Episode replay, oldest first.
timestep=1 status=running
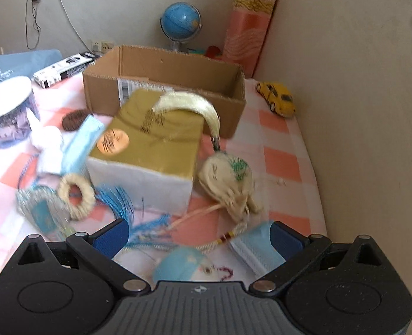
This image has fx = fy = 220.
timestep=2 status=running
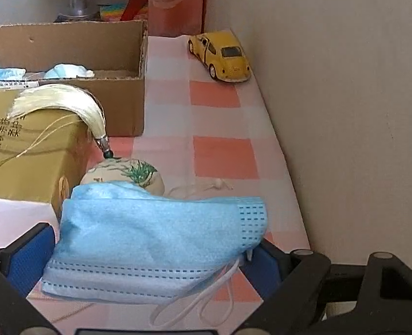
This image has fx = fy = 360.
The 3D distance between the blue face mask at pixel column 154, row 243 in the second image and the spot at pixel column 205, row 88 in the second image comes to 32 centimetres.
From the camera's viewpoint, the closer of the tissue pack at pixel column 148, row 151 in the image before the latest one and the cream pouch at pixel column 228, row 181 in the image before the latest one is the tissue pack.
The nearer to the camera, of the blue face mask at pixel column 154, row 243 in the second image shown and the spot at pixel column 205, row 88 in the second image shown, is the blue face mask at pixel column 154, row 243 in the second image shown.
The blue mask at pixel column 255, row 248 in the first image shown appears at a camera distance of 17 centimetres.
